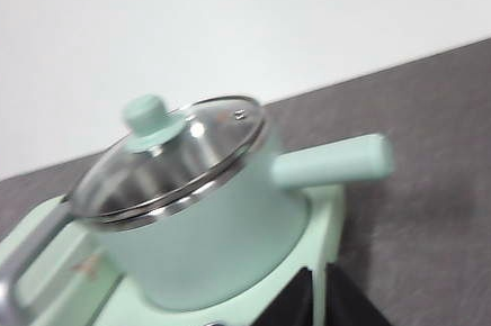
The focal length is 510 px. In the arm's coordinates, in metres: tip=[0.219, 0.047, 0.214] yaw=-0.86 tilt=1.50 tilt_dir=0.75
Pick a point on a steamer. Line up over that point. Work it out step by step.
Steamer: at (212, 232)
Where the gripper would land: below the image
Gap right in the image: about -0.108 m
Gap up in the image: about 0.183 m
Image right, in the arm's axes = (cos(yaw), sin(yaw)) = (cos(-0.86), sin(-0.86)) = (0.652, -0.758)
Image up, in the arm's axes = (-sin(yaw), cos(yaw)) = (0.758, 0.652)
Move = gap right * image right + gap up * image up = -0.108 * (0.652, -0.758) + 0.183 * (0.758, 0.652) = (0.068, 0.201) m
New position = tip + move = (0.219, 0.047) + (0.068, 0.201) = (0.287, 0.248) m
Distance to move = sqrt(0.068^2 + 0.201^2) = 0.212 m
Already lined up (within 0.02 m)? 0.212 >= 0.02, so no
